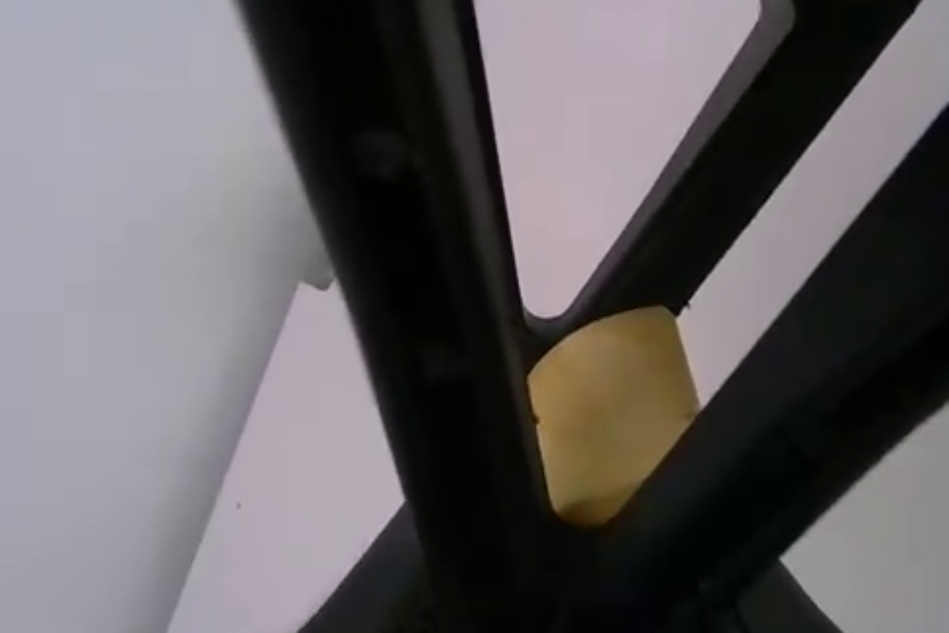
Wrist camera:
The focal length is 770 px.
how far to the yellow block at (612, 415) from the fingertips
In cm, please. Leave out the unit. 2.5
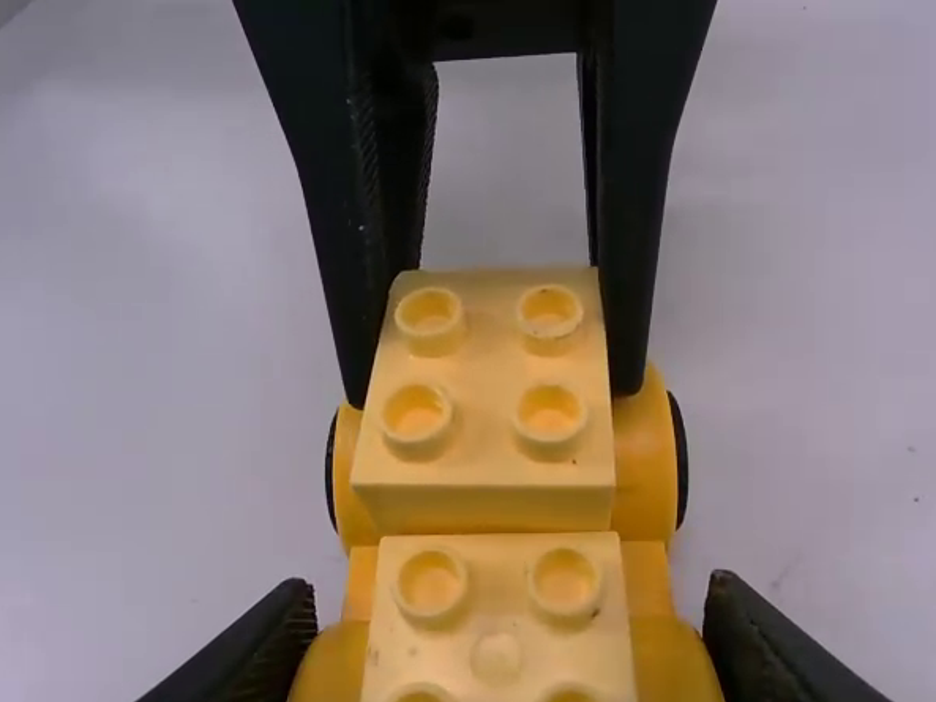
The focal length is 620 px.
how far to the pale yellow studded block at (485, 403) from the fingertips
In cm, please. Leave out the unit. 3.6
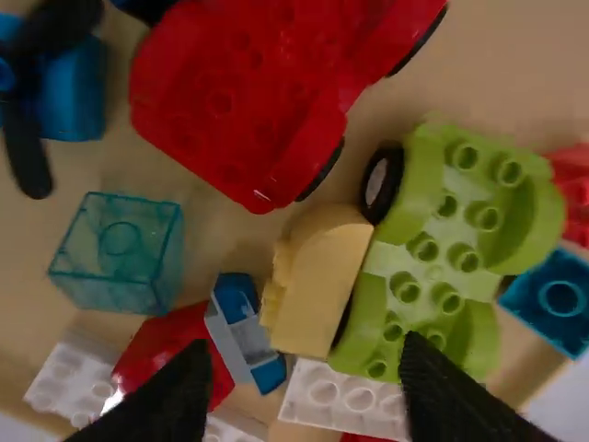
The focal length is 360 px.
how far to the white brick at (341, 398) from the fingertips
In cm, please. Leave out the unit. 6.4
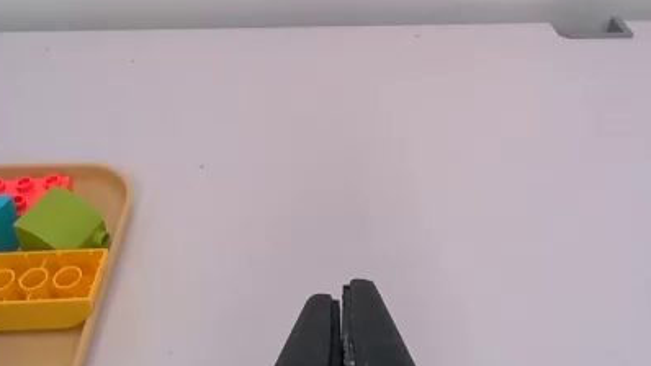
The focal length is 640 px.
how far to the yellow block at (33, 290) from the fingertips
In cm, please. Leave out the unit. 25.1
